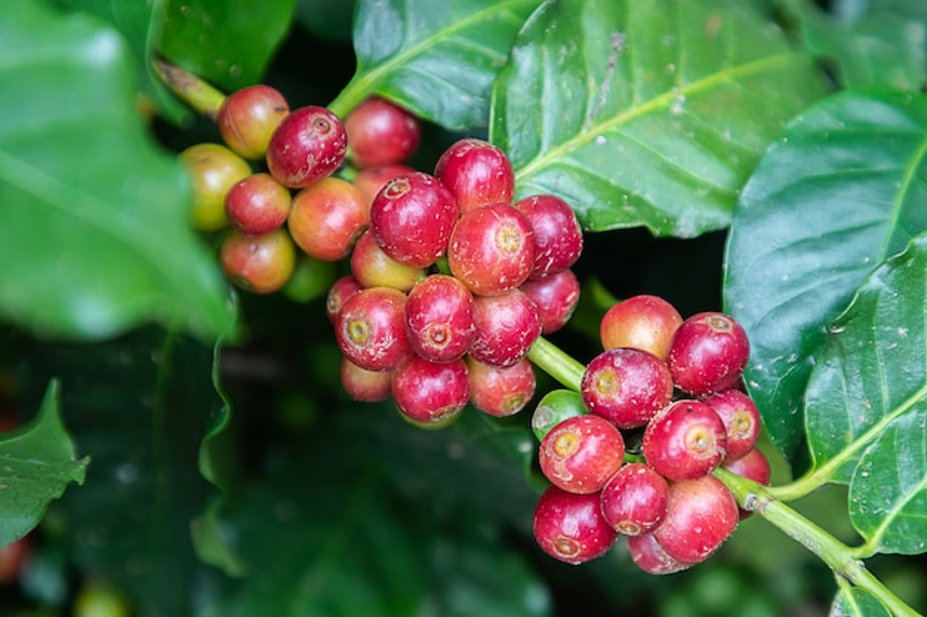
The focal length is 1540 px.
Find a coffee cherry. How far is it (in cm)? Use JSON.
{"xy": [413, 219], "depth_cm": 24.5}
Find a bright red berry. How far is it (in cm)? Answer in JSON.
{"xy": [572, 526], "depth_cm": 24.7}
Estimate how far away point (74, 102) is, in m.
0.208
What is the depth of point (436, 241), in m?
0.249
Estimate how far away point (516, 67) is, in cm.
28.0
